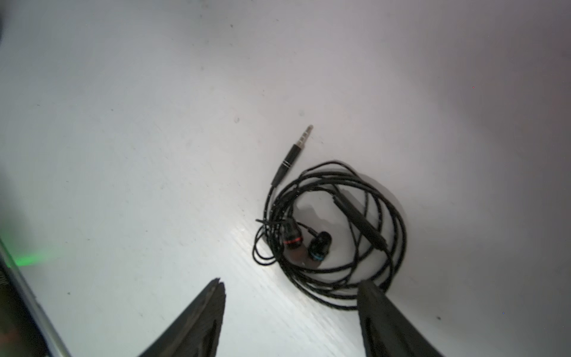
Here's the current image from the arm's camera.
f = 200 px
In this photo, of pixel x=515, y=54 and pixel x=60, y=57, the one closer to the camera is pixel x=515, y=54.
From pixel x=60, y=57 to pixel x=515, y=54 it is 33.6 centimeters.
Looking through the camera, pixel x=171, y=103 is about 15.1 centimeters away.
